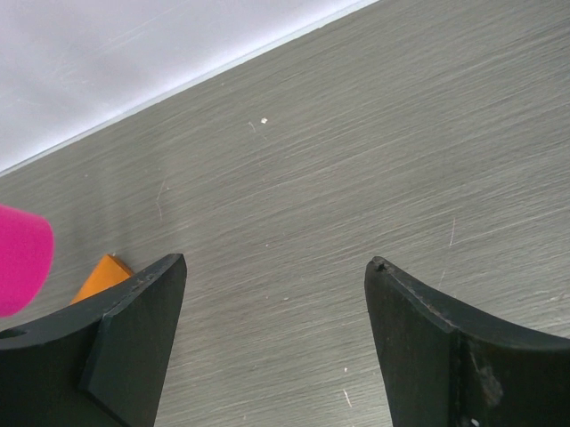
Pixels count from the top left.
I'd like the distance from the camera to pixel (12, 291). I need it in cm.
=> 26.8
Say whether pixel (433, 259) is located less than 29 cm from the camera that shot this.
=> No
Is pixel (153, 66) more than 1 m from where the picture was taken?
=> No
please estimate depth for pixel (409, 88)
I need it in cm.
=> 43.7
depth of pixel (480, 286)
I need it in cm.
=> 34.9
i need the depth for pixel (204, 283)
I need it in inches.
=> 17.4
